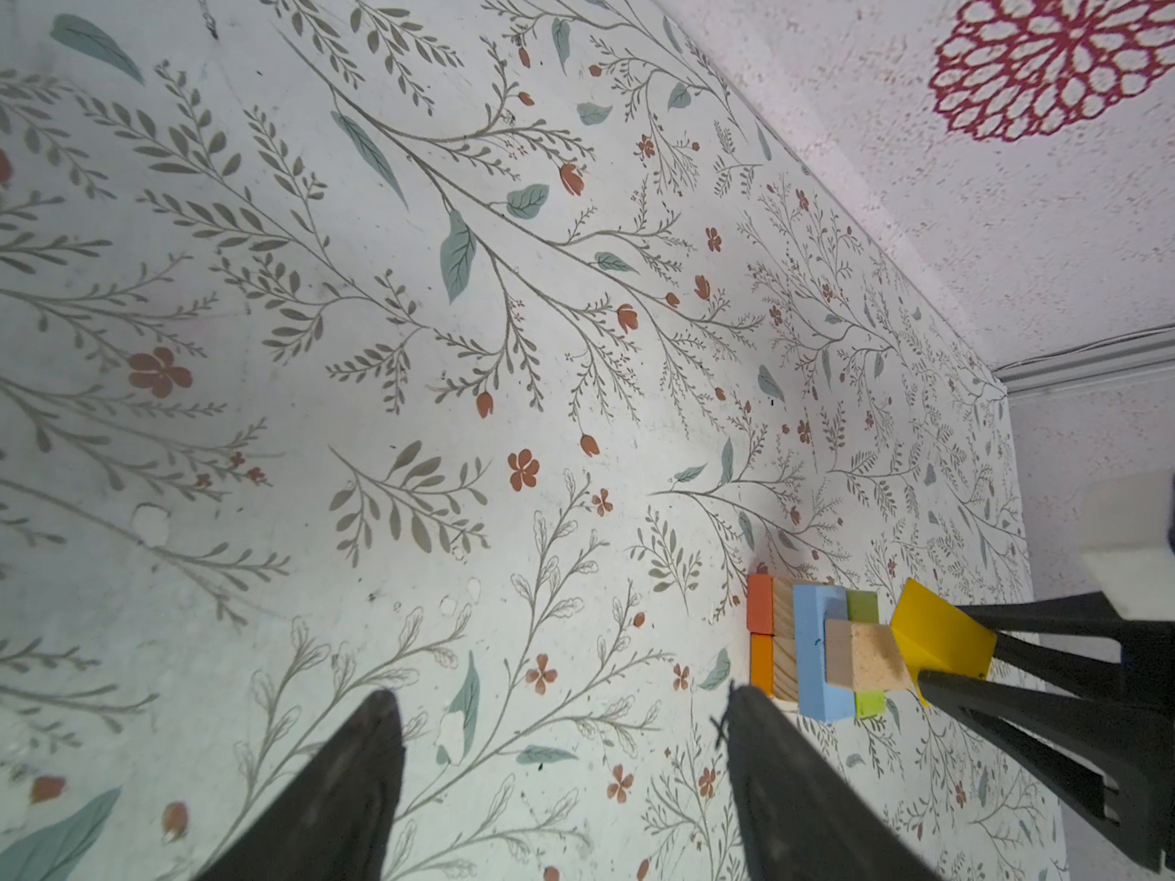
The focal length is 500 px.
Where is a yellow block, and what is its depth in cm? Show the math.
Position in the image: (942, 637)
Edge pixels: (913, 680), (959, 609)
Apparent size = sqrt((959 - 913)^2 + (680 - 609)^2) = 85 px
Real size: about 3.7 cm
Depth = focal length * real size / apparent size = 500 * 3.7 / 85 = 21.8 cm
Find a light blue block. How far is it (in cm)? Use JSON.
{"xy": [819, 654], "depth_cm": 25.0}
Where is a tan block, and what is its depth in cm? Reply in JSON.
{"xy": [865, 659], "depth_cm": 24.5}
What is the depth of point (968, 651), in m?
0.222
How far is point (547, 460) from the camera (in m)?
0.227
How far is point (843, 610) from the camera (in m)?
0.267
